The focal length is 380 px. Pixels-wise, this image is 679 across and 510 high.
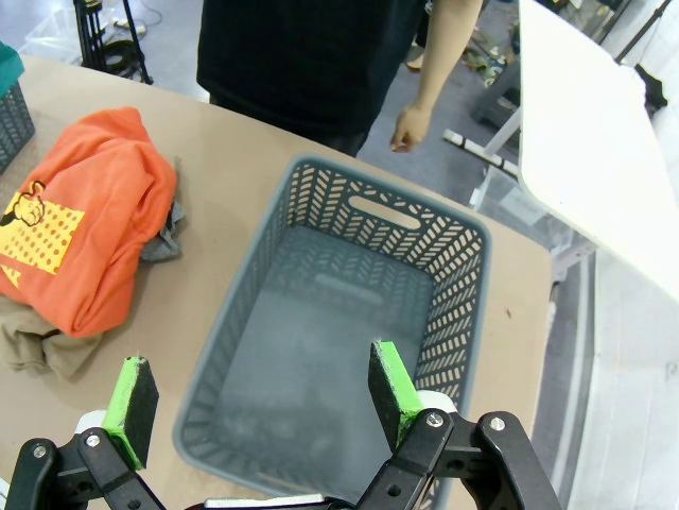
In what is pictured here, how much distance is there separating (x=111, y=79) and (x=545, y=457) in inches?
70.38

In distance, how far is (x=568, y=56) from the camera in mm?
970

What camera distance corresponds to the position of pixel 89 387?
0.347m

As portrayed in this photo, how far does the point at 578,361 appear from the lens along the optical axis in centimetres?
146.3

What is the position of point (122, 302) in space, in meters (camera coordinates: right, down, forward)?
(-0.217, 0.039, 0.346)

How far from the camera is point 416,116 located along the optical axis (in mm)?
698

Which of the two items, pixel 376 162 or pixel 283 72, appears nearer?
pixel 283 72

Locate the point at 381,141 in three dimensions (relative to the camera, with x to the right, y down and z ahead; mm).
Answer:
(200, -567, 1743)

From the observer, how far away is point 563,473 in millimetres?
1237

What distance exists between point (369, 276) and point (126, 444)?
0.393 meters

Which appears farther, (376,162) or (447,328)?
(376,162)

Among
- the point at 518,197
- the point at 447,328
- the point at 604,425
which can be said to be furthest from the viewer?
the point at 518,197

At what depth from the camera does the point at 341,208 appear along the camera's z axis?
430mm

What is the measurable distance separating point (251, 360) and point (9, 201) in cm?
42.5

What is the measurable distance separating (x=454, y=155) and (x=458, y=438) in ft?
6.252

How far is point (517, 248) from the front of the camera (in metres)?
0.542

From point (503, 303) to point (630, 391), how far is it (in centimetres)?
124.0

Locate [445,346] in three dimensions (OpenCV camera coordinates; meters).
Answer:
(0.110, 0.086, 0.383)

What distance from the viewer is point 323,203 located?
43.1 centimetres

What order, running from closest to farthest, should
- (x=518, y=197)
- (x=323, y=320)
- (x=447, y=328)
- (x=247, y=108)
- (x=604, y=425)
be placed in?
1. (x=447, y=328)
2. (x=323, y=320)
3. (x=247, y=108)
4. (x=604, y=425)
5. (x=518, y=197)

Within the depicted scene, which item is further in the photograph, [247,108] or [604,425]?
[604,425]

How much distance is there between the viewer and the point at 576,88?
879mm

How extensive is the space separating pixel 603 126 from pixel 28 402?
4.276 feet
